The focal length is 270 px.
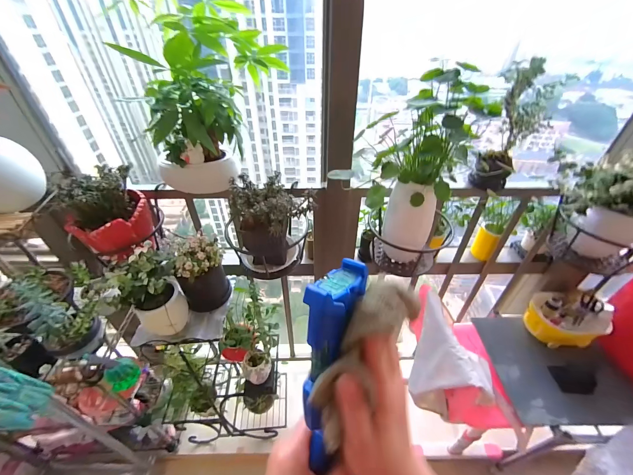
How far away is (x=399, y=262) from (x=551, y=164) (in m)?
0.489

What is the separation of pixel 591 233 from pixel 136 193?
1.190m

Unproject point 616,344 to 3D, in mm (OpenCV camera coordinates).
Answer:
(1185, 422, 1060)

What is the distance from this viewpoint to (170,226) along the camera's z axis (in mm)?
974

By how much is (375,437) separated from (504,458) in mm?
1379

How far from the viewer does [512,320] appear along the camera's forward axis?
1.469 m

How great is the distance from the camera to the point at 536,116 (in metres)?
0.701

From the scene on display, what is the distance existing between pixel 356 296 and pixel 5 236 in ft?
2.564

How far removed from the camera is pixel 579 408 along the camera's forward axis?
0.974 m

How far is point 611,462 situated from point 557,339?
1.195ft

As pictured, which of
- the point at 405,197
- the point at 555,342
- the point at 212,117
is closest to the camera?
the point at 212,117

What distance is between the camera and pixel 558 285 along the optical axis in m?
1.154

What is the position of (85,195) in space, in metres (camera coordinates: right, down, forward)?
(-0.515, -0.094, 0.597)

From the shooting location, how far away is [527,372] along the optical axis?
1.492 m

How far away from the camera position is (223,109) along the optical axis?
0.618 meters

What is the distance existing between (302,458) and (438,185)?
496mm

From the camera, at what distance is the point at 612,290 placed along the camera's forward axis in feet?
3.590

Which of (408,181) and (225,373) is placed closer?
(408,181)

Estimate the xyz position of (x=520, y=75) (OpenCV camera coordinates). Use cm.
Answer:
(47.2, -37.3, 62.0)

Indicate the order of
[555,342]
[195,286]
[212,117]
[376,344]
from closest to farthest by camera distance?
1. [376,344]
2. [212,117]
3. [195,286]
4. [555,342]

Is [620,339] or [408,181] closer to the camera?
[408,181]

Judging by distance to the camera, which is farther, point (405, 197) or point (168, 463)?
point (168, 463)

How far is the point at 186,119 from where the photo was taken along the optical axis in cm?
57.1
